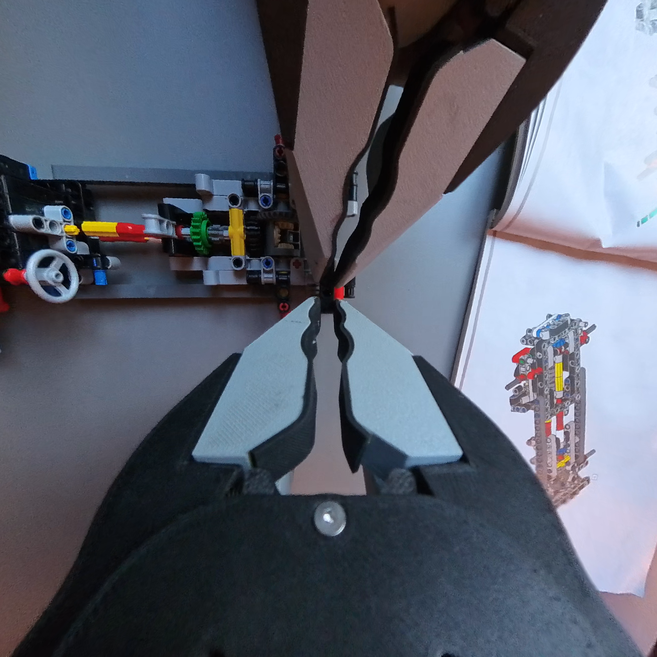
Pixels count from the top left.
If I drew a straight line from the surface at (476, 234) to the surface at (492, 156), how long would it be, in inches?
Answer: Somewhere around 1.9 in.
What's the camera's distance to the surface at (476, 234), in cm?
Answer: The depth is 18.1 cm.
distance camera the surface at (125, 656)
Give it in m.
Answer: Its depth is about 0.036 m.
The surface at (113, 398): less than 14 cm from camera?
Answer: no
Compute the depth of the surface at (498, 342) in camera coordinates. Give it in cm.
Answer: It's roughly 18.9 cm from the lens.
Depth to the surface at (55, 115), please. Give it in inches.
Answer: It's 6.2 in away.
